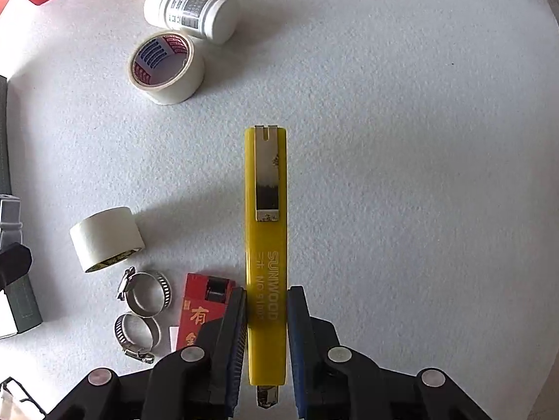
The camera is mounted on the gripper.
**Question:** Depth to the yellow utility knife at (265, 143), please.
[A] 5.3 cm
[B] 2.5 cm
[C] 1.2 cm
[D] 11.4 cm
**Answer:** D

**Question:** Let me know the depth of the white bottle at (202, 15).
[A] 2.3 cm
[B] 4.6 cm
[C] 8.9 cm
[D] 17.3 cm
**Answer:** D

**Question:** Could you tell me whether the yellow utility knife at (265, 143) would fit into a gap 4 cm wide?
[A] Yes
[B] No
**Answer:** A

